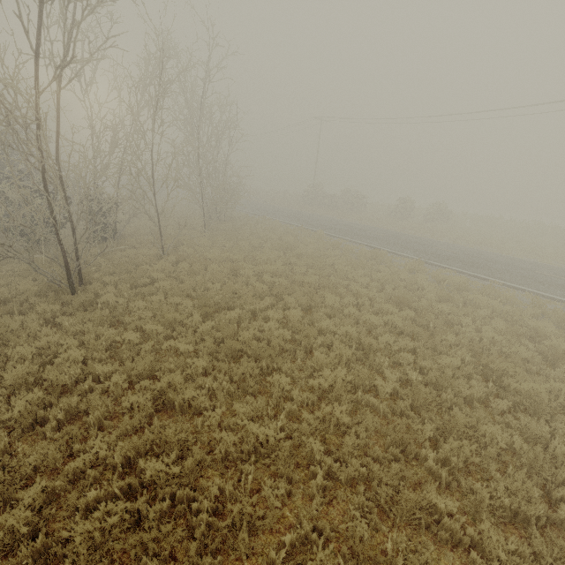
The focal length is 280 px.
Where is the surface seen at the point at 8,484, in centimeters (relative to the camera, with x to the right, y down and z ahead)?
(-435, 320, 448)

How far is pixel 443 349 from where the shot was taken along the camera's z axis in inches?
328

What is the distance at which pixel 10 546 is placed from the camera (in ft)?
12.1

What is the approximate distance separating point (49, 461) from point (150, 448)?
4.92ft

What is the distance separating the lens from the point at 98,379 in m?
6.59

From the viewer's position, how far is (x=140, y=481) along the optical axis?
4461mm

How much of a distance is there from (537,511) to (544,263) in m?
19.8

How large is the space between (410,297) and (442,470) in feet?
23.6

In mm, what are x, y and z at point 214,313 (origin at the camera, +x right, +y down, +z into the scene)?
(-2262, 1050, 9461)

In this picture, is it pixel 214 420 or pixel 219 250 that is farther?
pixel 219 250

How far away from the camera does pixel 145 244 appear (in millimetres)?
16766

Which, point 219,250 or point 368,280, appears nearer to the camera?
point 368,280

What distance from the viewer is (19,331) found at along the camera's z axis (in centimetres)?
786

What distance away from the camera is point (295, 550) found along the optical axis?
387 centimetres

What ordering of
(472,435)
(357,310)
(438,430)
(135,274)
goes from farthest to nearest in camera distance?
(135,274) > (357,310) > (438,430) > (472,435)

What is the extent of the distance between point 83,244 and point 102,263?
15.1ft

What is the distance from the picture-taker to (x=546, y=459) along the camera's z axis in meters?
5.03

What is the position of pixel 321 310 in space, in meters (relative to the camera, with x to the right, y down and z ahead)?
(1.41, 1.00, 10.11)

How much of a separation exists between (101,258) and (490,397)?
51.2 feet

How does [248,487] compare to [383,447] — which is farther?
[383,447]

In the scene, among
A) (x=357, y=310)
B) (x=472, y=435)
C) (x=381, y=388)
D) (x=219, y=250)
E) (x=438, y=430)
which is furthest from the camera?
(x=219, y=250)

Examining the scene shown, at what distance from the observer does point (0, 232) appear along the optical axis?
16.8 meters
